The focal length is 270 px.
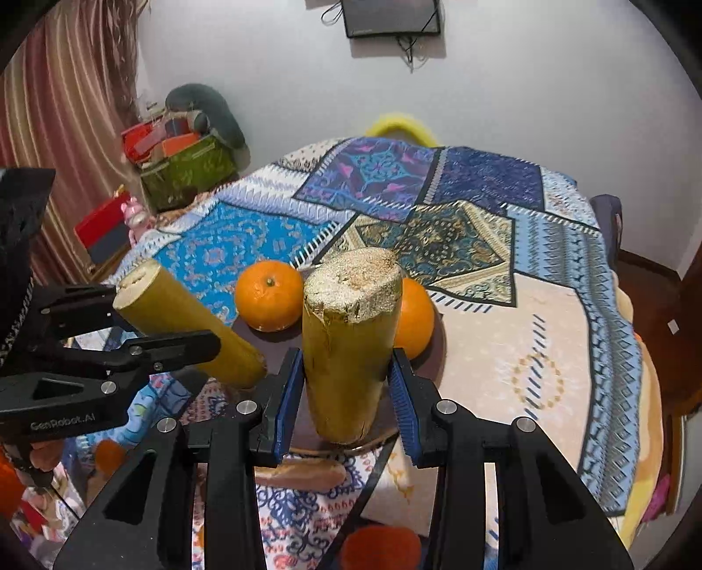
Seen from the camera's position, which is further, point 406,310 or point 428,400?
point 406,310

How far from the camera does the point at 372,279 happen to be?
9.2 cm

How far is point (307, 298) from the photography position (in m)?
0.092

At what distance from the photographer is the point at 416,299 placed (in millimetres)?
181

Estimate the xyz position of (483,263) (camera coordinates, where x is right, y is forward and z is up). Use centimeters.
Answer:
(17.2, 29.9, 3.4)

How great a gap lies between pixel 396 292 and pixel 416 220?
1.035 feet

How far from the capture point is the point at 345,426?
12.6 centimetres

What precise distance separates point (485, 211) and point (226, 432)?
40.4cm

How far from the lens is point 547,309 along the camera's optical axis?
221mm

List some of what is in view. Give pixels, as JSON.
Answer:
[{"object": "mounted screen", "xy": [390, 17]}]

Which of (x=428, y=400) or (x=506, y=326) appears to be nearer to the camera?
(x=428, y=400)

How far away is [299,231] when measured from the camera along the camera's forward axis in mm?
387

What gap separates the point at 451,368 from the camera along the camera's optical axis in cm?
20.4

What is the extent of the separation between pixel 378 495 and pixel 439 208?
363 mm

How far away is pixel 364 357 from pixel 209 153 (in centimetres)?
159.0

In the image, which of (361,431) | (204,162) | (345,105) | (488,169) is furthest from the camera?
(204,162)

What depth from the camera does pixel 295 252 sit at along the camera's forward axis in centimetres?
32.8

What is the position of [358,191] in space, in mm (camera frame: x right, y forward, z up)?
(26, 433, 166)
